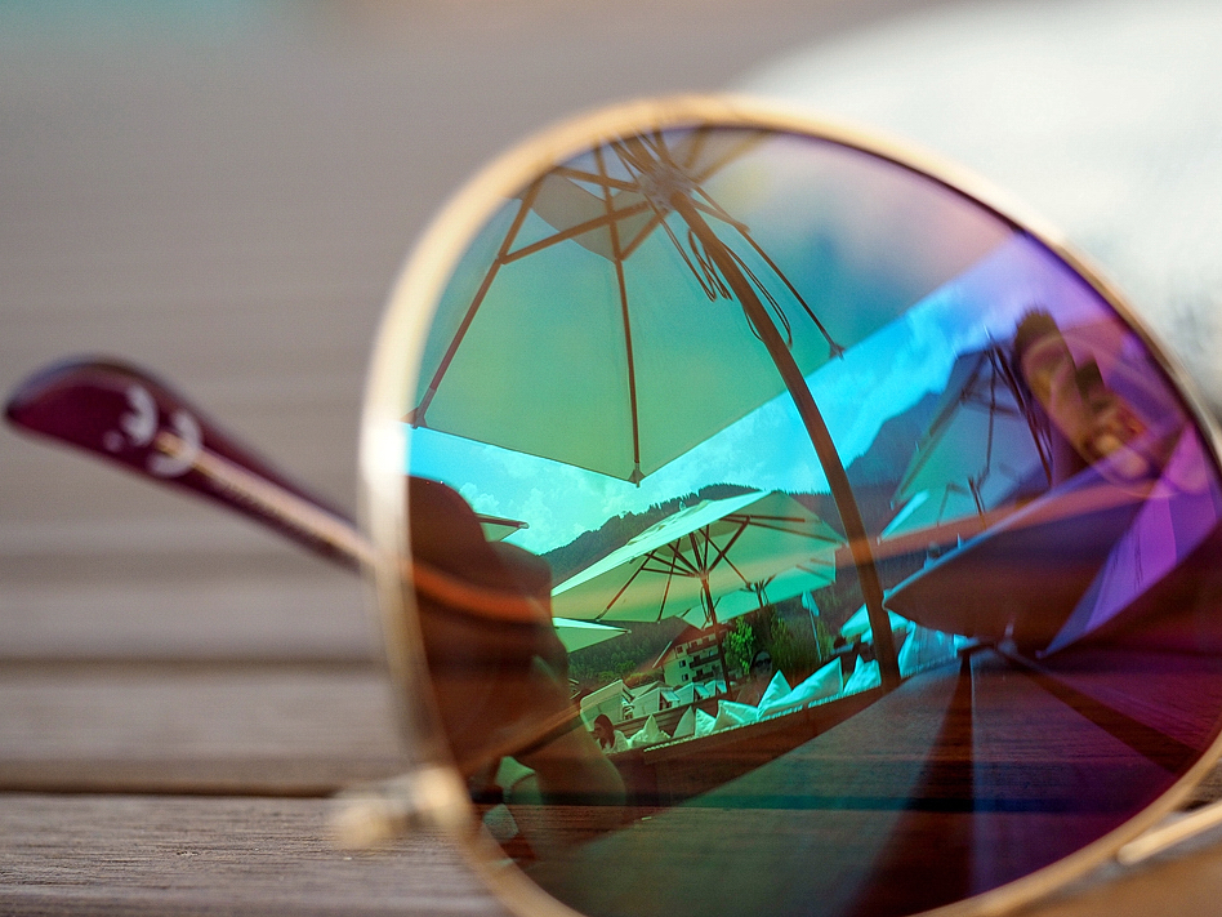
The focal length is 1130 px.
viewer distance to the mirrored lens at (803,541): 0.07 m
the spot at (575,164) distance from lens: 0.07 m
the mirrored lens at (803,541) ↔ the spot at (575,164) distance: 0.03 m
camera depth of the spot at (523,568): 0.07 m
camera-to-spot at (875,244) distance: 0.08 m
